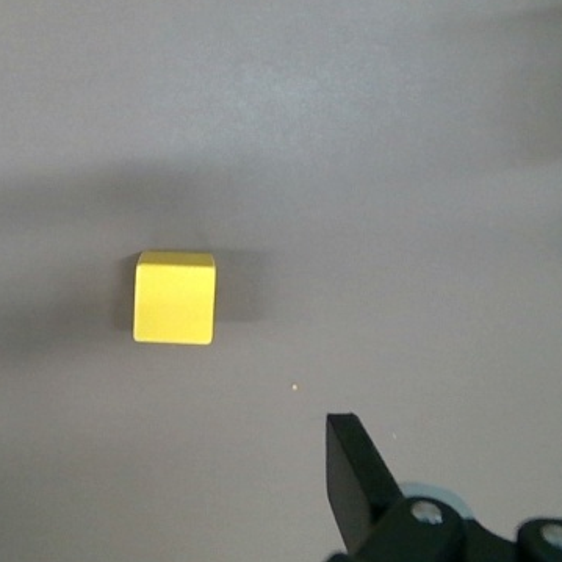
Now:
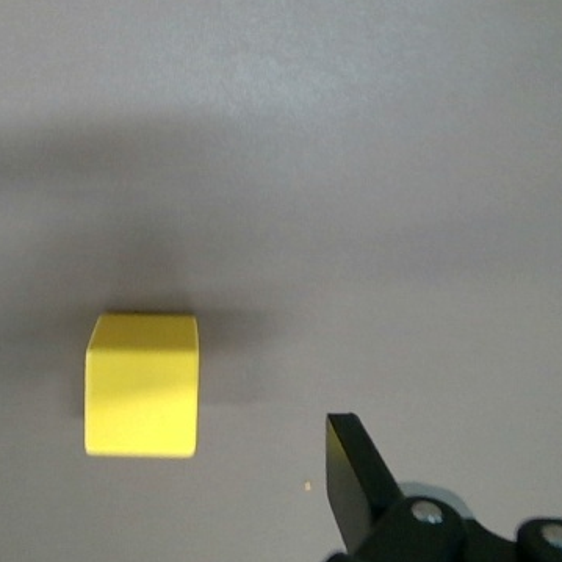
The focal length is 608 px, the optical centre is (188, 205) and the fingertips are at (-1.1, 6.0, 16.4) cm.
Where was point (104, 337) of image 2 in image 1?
[147, 261]
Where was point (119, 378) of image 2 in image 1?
[159, 286]
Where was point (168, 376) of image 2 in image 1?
[193, 285]
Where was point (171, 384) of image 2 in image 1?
[196, 291]
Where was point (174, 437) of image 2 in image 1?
[197, 330]
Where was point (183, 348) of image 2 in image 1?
[205, 265]
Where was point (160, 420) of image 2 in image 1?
[187, 316]
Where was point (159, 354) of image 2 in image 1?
[187, 268]
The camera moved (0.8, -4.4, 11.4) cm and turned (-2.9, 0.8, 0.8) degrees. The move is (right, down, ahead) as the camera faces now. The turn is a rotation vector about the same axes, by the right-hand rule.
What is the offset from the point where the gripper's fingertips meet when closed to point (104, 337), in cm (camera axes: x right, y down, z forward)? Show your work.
Match in image 1: (147, 261)
Lens distortion: small
Without the rotation = (147, 261) rotated by (2.9, -0.8, -0.8) degrees = (139, 231)
Parallax in y = 231 - 337 = -106 px
Pixels from centre = 231 - 205 = 26 px
Depth = (focal length * move down - pixels from centre * move ahead) / parallax = (608 * (-4.4) - 26 * 11.4) / (-106) = (-2675.2 - 296.4) / (-106) = -2971.6 / (-106) = 28.0 cm
Right of the camera = (x - centre x) * depth / focal length = (104 - 188) * 28.0 / 608 = -3.9 cm
Down from the camera = (y - centre y) * depth / focal length = (337 - 205) * 28.0 / 608 = 6.1 cm
From the fingertips = (right, down, depth) - fingertips = (-3.9, 6.1, 28.0) - (-1.1, 6.0, 16.4) = (-2.8, 0.1, 11.6) cm
Between the fingers? no
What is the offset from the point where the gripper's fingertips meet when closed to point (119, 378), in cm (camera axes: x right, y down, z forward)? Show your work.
Match in image 1: (159, 286)
Lens distortion: small
Without the rotation = (159, 286) rotated by (2.9, -0.8, -0.8) degrees = (152, 255)
Parallax in y = 255 - 378 = -123 px
Pixels from centre = 255 - 205 = 50 px
Depth = (focal length * move down - pixels from centre * move ahead) / parallax = (608 * (-4.4) - 50 * 11.4) / (-123) = (-2675.2 - 570) / (-123) = -3245.2 / (-123) = 26.4 cm
Right of the camera = (x - centre x) * depth / focal length = (119 - 188) * 26.4 / 608 = -3.0 cm
Down from the camera = (y - centre y) * depth / focal length = (378 - 205) * 26.4 / 608 = 7.5 cm
From the fingertips = (right, down, depth) - fingertips = (-3.0, 7.5, 26.4) - (-1.1, 6.0, 16.4) = (-1.9, 1.5, 10.0) cm
Between the fingers? no
